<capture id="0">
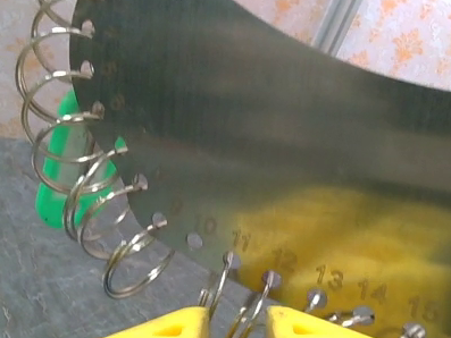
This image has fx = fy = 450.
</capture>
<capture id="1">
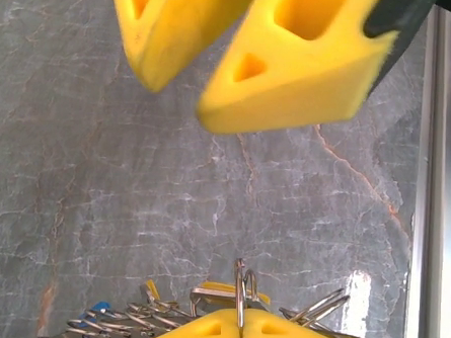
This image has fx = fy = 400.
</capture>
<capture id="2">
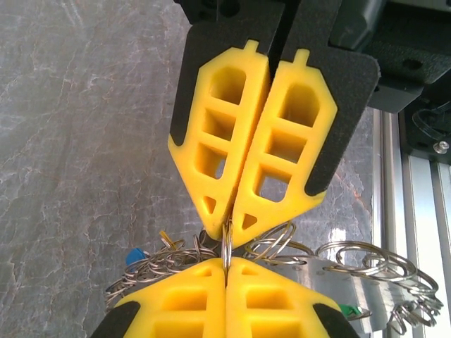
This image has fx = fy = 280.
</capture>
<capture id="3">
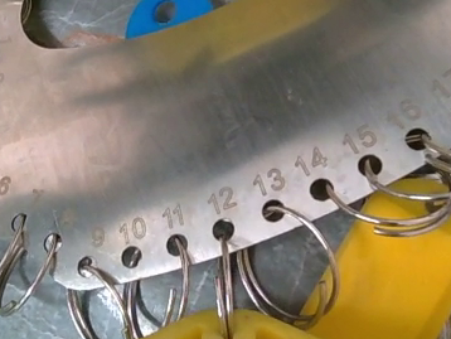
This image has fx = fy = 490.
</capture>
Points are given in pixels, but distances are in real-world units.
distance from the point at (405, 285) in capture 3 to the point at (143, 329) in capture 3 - 0.054 m.
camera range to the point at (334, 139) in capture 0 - 0.086 m.
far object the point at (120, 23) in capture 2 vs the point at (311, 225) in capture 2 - The point at (120, 23) in capture 2.
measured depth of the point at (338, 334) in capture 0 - 0.076 m.
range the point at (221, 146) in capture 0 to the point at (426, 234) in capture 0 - 0.044 m.
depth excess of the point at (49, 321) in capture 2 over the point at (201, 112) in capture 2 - 0.112 m.
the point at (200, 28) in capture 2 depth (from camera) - 0.084 m.
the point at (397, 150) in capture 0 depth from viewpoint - 0.082 m.
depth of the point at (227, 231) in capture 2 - 0.092 m.
